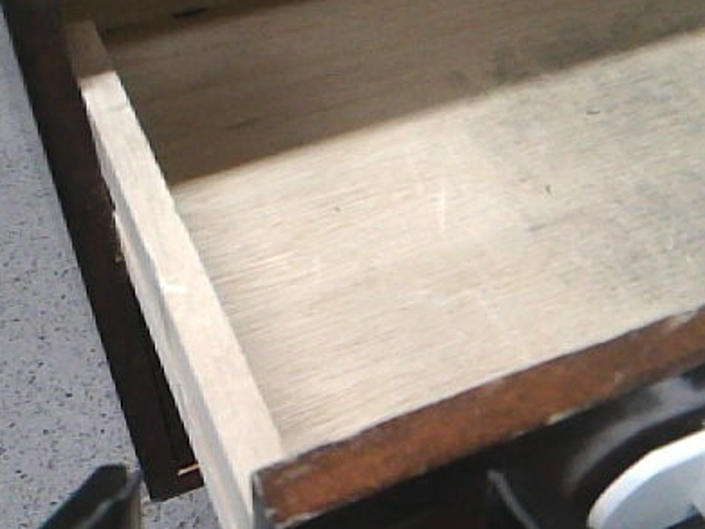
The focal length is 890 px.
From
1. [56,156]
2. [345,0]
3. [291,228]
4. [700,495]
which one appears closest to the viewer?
[700,495]

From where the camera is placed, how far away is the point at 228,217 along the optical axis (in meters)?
0.239

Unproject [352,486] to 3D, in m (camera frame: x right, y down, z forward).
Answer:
(0.000, 0.027, 0.109)

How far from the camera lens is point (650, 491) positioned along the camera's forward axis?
0.457 ft

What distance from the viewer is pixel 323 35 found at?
0.955ft

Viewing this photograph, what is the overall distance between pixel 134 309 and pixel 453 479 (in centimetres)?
16.0

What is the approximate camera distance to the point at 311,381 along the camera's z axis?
210 millimetres

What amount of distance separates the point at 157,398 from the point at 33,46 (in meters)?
0.130

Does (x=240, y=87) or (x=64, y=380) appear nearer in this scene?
(x=240, y=87)

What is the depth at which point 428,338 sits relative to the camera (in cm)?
22.1

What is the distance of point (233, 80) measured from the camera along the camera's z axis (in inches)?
10.71

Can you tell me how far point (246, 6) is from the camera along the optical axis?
11.56 inches

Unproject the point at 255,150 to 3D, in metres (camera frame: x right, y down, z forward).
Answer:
(-0.028, -0.033, 0.257)

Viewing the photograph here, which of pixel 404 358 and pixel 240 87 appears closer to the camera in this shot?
pixel 404 358

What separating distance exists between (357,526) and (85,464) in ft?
0.814

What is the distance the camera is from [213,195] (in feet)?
0.798

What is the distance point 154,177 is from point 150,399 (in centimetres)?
13.6

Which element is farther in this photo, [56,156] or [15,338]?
[15,338]

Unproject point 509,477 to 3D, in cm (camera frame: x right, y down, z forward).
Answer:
(1.9, 2.6, 11.1)

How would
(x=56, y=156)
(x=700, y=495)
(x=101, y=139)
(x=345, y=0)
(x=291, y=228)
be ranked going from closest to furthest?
1. (x=700, y=495)
2. (x=101, y=139)
3. (x=56, y=156)
4. (x=291, y=228)
5. (x=345, y=0)

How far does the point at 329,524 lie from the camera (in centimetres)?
11.1

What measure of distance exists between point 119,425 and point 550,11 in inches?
8.80
